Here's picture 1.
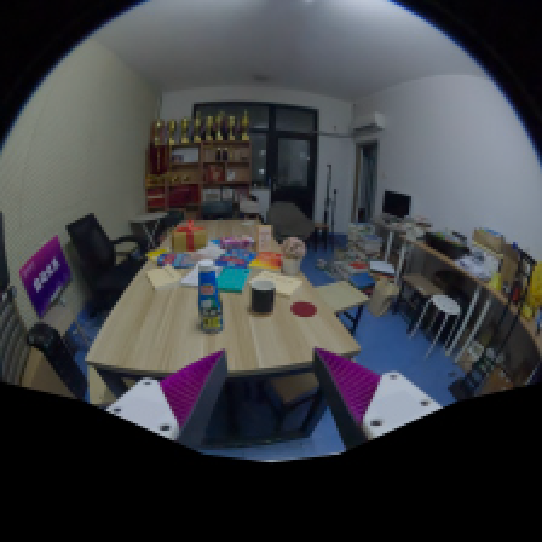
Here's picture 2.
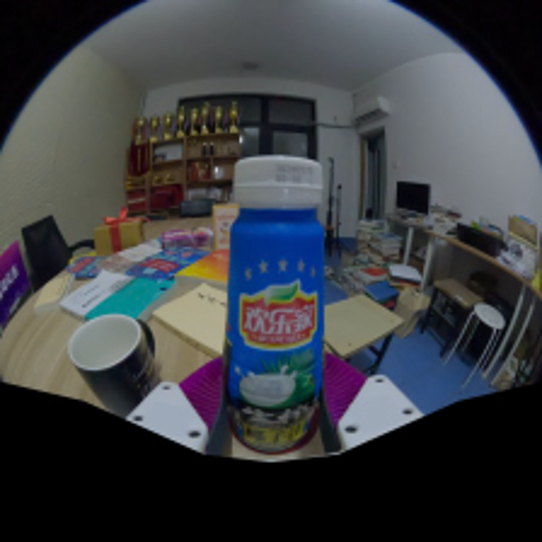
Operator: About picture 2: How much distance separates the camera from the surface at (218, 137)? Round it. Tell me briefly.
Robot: Close to 2.6 m.
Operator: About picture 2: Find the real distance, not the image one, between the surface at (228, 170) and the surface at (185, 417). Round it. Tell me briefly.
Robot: About 3.3 m.
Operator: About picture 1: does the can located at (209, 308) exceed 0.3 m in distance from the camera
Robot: Yes.
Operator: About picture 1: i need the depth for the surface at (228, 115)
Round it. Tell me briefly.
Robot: Depth: 3.0 m.
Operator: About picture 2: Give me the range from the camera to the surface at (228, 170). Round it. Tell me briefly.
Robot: The surface at (228, 170) sits about 2.9 m away.
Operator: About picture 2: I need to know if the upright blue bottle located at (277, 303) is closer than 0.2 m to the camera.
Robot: Yes.
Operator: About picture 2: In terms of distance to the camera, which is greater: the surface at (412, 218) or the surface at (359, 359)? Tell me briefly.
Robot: The surface at (412, 218) sits farther back.
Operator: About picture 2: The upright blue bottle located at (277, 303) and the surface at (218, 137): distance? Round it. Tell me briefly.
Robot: Estimated: 3.3 m.
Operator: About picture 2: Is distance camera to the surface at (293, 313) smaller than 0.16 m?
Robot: Yes.
